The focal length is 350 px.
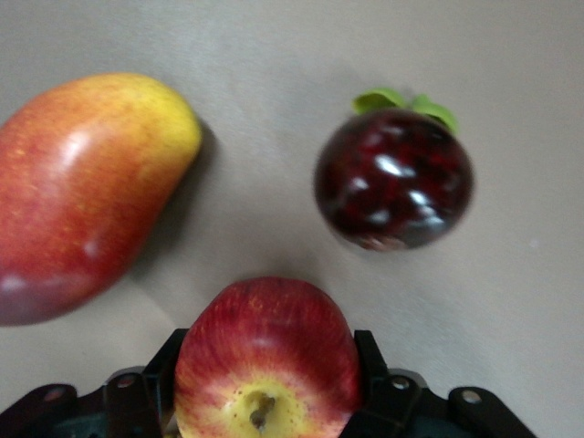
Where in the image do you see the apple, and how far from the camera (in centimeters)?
(265, 351), 11.4 centimeters

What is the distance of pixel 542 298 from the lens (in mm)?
185

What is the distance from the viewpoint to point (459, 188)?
0.428 feet

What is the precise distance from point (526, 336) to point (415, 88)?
0.468 ft

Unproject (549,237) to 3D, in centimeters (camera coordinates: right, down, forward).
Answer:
(13.2, 0.8, 18.1)

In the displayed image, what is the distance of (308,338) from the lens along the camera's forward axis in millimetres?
118

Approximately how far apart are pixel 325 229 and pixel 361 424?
0.340ft

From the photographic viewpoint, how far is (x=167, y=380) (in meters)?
0.126

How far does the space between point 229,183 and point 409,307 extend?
0.112m

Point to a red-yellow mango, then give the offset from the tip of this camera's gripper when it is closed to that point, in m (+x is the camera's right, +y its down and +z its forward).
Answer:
(81, 192), offset (-0.063, -0.073, -0.044)

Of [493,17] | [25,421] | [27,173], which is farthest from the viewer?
[493,17]

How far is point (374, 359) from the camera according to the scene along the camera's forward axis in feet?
0.425

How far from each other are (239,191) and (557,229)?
164 millimetres

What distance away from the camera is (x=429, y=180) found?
12.7 cm

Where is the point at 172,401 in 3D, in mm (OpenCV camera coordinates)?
(-46, 67, 132)

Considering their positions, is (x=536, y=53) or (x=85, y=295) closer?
(x=85, y=295)

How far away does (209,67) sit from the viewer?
6.58 inches

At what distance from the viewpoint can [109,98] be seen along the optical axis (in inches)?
4.94

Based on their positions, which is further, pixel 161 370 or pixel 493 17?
pixel 493 17
